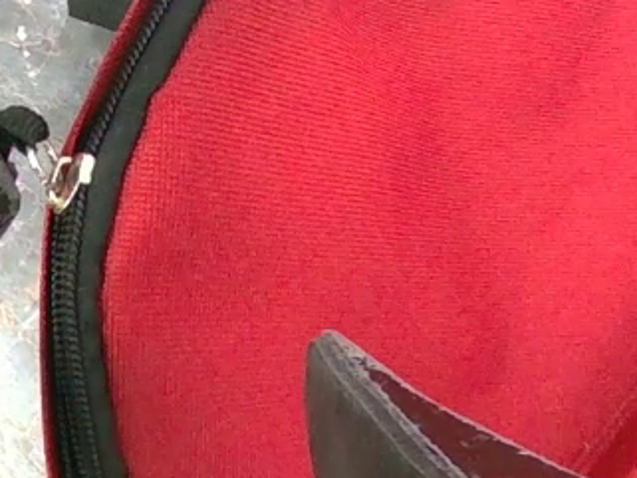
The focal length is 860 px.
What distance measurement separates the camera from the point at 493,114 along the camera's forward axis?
233 millimetres

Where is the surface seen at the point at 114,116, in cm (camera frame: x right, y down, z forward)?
(-3.8, -2.3, 15.7)

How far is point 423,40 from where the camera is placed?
216mm

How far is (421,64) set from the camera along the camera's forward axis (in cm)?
21.7

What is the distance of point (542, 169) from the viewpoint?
0.800 ft

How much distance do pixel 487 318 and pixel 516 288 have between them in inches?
0.48

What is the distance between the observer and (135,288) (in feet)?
0.541

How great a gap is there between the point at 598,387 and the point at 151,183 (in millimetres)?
152

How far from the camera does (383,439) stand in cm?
10.0

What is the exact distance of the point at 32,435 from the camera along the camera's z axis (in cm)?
26.1

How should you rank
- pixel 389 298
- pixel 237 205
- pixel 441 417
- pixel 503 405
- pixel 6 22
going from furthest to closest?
pixel 6 22, pixel 503 405, pixel 389 298, pixel 237 205, pixel 441 417

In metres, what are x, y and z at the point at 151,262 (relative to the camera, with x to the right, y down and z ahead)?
(-0.033, 0.005, 0.168)

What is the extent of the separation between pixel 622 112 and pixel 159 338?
151mm

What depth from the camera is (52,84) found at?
273 mm

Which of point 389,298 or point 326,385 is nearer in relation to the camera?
point 326,385

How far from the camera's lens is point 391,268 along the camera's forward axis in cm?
21.7

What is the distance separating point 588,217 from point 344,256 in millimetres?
82

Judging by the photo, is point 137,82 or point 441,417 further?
point 137,82

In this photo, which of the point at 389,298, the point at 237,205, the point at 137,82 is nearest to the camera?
the point at 137,82

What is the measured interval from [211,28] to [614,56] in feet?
0.415

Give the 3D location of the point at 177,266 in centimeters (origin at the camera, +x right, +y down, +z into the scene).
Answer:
(-2.9, 0.6, 17.3)

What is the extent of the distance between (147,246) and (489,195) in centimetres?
10.4

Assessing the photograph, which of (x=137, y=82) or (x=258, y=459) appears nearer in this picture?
(x=137, y=82)
